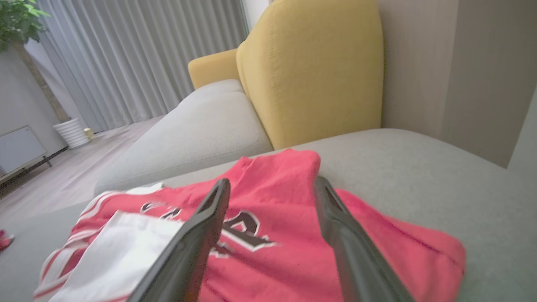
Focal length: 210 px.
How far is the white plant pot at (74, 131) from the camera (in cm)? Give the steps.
Physical size: about 26.7 cm
Edges: (63, 138), (81, 128)
Apparent size = sqrt((81 - 63)^2 + (138 - 128)^2) = 21 px
Distance from the camera = focal length * physical size / apparent size = 210 * 26.7 / 21 = 267.0 cm
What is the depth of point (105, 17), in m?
2.862
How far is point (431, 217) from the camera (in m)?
0.210
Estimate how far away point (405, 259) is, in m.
0.162
